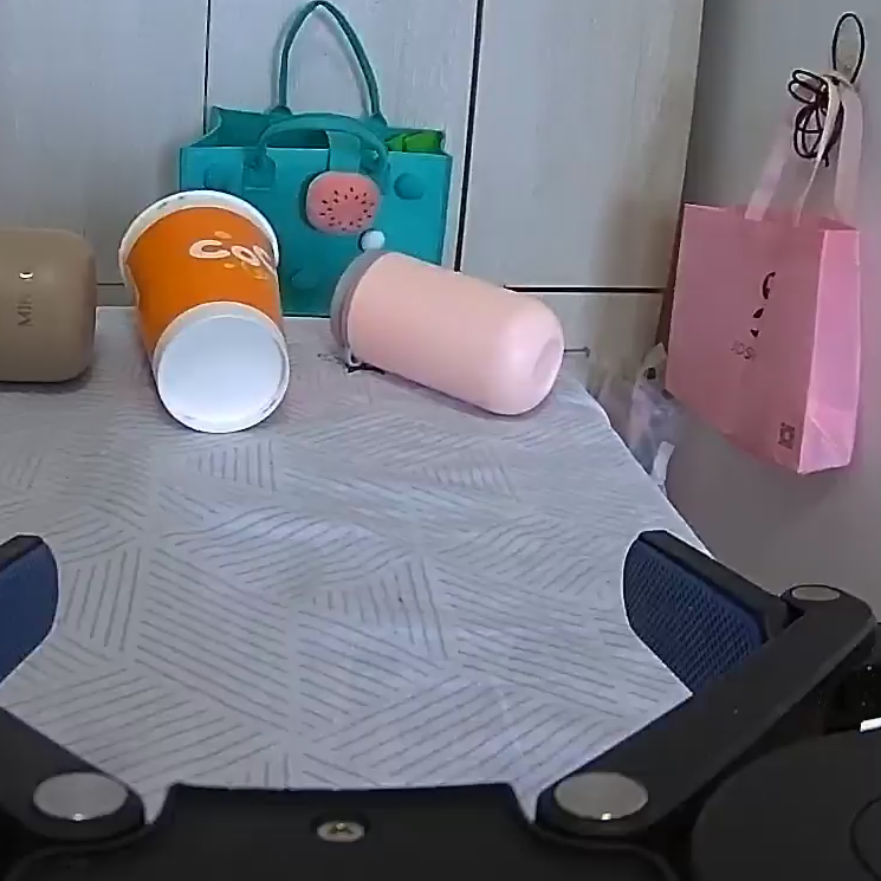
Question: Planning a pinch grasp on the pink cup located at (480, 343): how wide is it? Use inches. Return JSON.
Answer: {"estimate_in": 2.3}

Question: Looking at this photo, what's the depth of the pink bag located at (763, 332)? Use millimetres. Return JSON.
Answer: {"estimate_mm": 899}

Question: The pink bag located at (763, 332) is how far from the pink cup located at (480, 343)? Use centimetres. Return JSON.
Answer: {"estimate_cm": 63.4}

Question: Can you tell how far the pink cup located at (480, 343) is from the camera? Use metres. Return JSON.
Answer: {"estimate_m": 0.414}

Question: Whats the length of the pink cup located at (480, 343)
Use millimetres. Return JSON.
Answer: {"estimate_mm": 120}

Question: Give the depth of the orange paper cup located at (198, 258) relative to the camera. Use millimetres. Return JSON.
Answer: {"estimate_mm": 411}

